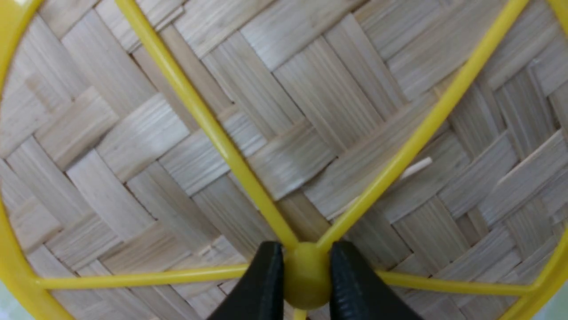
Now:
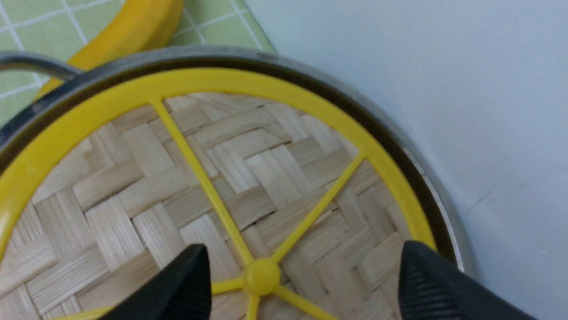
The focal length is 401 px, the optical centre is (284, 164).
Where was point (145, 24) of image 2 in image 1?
out of view
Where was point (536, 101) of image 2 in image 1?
out of view
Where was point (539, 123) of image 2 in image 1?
out of view
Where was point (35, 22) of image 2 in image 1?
out of view
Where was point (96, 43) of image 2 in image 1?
out of view
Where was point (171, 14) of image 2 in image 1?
out of view
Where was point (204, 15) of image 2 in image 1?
out of view
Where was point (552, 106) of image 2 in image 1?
out of view
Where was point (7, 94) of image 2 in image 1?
out of view
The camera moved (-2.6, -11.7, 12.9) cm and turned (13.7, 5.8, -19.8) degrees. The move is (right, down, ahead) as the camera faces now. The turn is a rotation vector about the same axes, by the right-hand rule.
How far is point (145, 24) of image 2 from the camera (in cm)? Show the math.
Match in image 1: out of view, so can't triangulate
Estimated depth ≈ 26.4 cm
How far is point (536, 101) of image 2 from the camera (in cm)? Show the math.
Match in image 1: out of view, so can't triangulate
Estimated depth ≈ 15.2 cm
